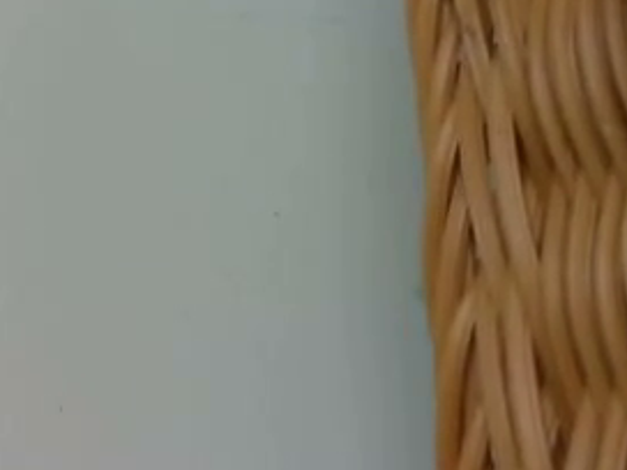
**Question:** Which is farther away in this picture, the spot at (x=526, y=215) or the spot at (x=86, y=74)?
**Answer:** Probably the spot at (x=86, y=74).

**Question:** Estimate the camera's range to the spot at (x=519, y=17).
**Answer:** About 16.5 cm.

**Question:** Which of the spot at (x=579, y=459) or the spot at (x=243, y=459) is the shorter distance from the camera?
**Answer:** Should be the spot at (x=579, y=459).

**Question:** How much distance separates the camera from the spot at (x=598, y=88)?
**Answer:** I'd estimate 15.2 cm.

**Question:** How far does the camera sit from the spot at (x=515, y=40)?
**Answer:** The camera is 16.4 cm from the spot at (x=515, y=40).

**Question:** Could you tell me how far apart the spot at (x=86, y=74) and the spot at (x=243, y=459) really are?
**Answer:** Around 8.8 cm.

**Question:** Based on this photo, what's the distance between the spot at (x=515, y=40) and the spot at (x=598, y=88)?
**Answer:** I'd say 1.6 cm.

